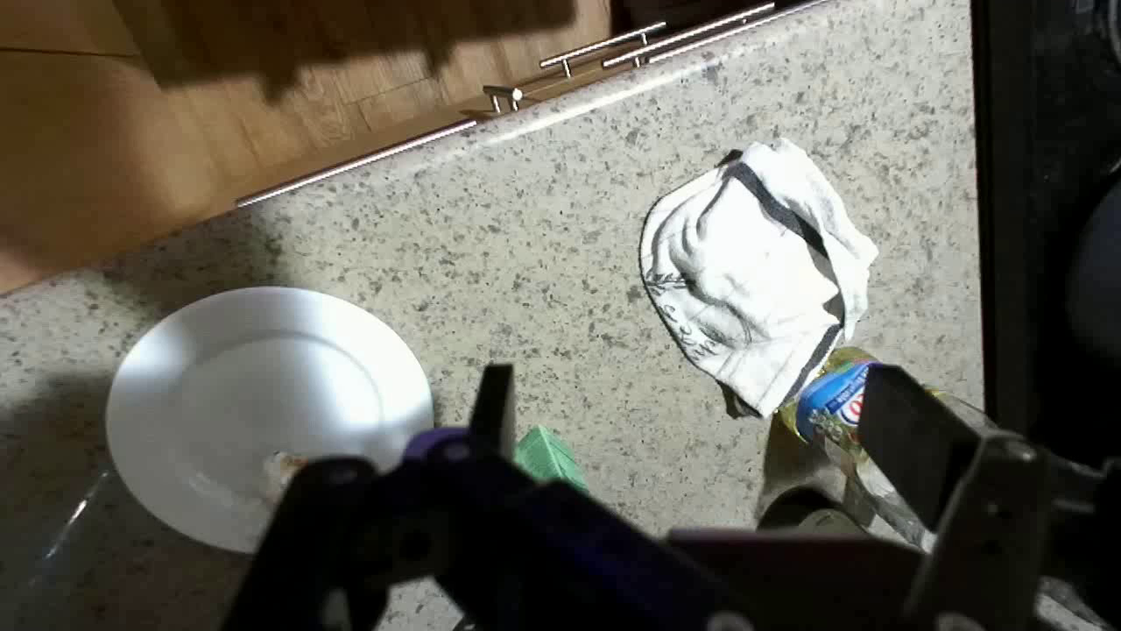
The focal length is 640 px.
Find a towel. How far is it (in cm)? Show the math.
Location: (757, 255)
Edges: (674, 337), (845, 211)
Size in pixels = √((845 − 674)² + (337 − 211)²) = 212 px
Actual size ≈ 16.7 cm
Distance from the camera = focal length × actual size ÷ size in pixels = 640 × 16.7 ÷ 212 = 50.4 cm
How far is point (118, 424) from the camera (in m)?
0.452
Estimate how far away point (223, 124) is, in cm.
117.7
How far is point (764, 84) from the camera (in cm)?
50.6
